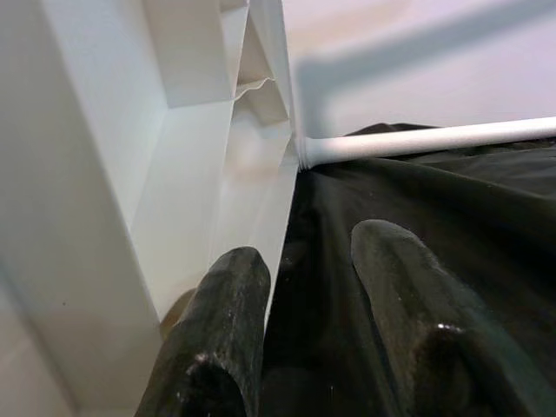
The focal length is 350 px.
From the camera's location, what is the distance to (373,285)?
7.9 centimetres

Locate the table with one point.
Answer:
(173, 173)

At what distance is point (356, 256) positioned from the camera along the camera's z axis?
0.095 metres

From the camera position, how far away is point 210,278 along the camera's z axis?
0.075 metres

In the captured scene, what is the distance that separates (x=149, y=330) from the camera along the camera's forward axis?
0.276 ft

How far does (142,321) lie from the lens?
0.277 ft

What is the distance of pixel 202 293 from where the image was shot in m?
0.070

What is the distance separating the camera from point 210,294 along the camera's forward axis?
70 mm
